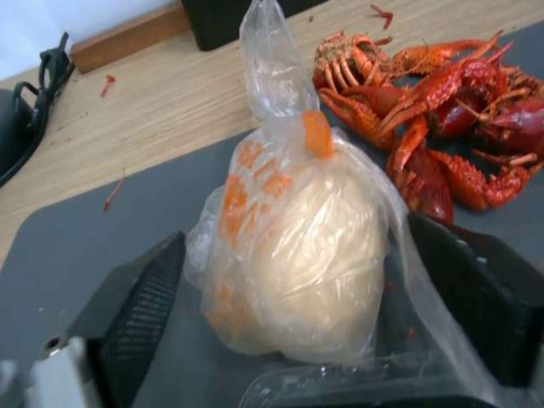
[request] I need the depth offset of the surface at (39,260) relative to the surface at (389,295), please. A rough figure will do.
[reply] 0.09 m
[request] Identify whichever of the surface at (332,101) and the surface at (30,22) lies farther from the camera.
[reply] The surface at (30,22)
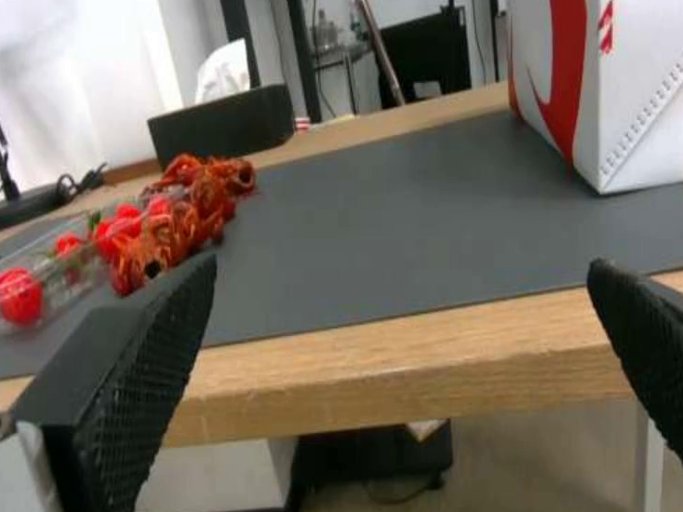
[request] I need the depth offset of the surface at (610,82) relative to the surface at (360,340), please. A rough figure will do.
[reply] 0.04 m
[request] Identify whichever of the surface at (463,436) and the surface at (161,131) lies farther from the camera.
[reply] The surface at (463,436)
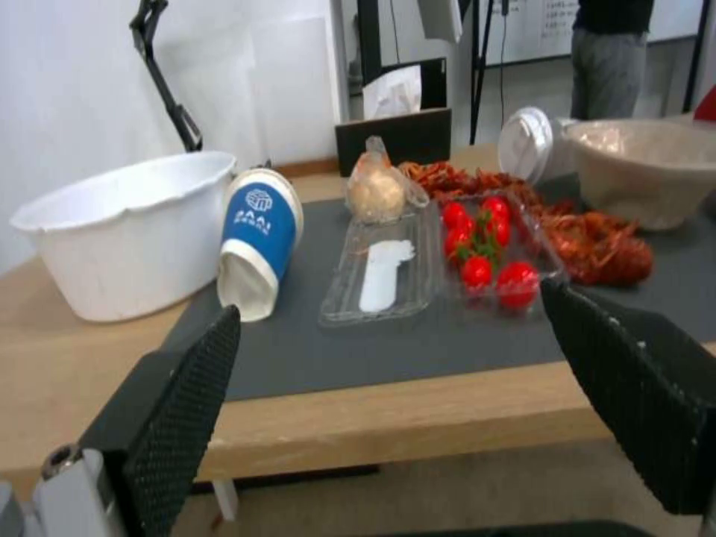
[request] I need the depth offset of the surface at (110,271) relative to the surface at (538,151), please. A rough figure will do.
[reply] -0.11 m
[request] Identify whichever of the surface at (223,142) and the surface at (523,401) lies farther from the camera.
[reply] The surface at (223,142)
